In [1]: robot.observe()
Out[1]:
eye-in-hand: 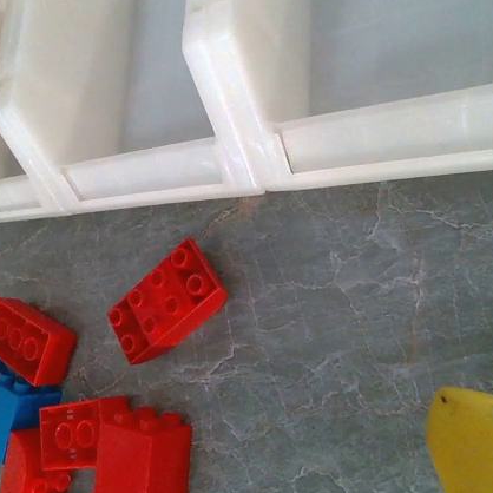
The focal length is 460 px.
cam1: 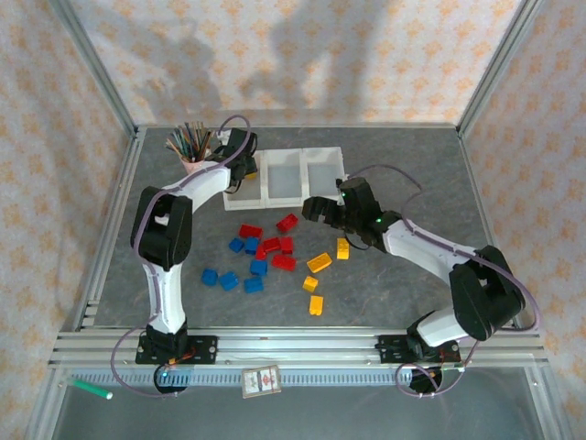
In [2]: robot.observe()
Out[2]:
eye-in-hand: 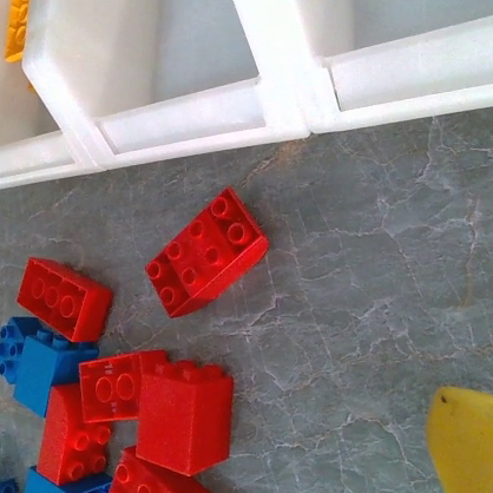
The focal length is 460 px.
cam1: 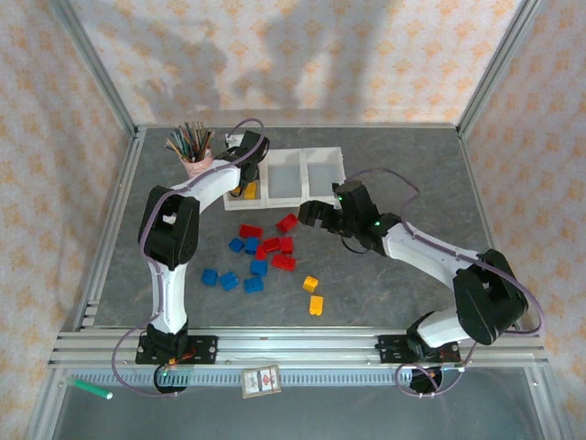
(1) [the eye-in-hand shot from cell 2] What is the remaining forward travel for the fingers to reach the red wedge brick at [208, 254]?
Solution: approx. 12.1 cm
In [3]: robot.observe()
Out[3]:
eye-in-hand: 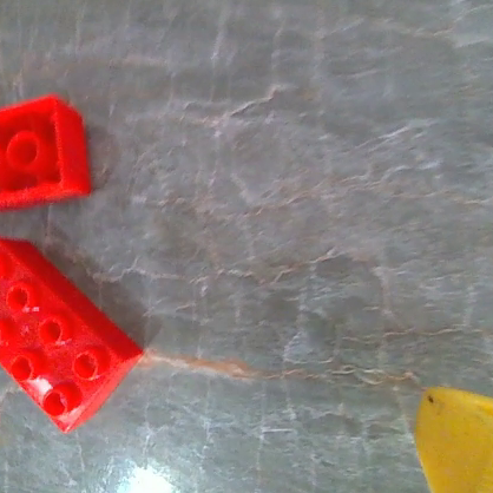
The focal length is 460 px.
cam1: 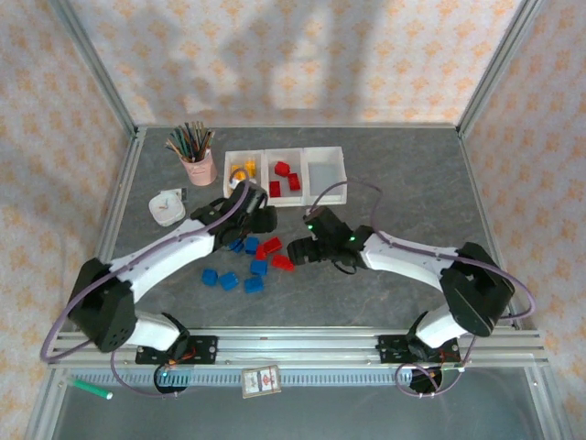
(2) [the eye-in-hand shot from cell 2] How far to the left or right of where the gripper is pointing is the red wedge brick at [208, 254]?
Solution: right 0.6 cm
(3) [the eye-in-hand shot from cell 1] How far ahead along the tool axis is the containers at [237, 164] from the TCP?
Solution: approx. 11.3 cm
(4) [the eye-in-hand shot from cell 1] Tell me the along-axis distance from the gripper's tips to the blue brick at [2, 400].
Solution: approx. 12.4 cm
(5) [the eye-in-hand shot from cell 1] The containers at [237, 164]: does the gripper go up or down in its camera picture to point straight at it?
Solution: up
